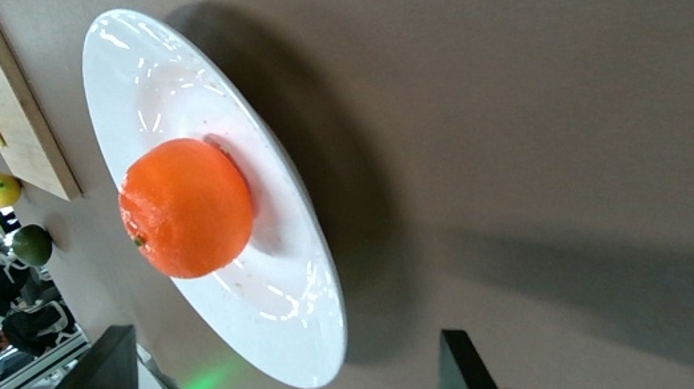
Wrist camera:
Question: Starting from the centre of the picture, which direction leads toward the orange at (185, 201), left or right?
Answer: Left.

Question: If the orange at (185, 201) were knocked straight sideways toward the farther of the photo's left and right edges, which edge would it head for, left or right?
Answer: Right.

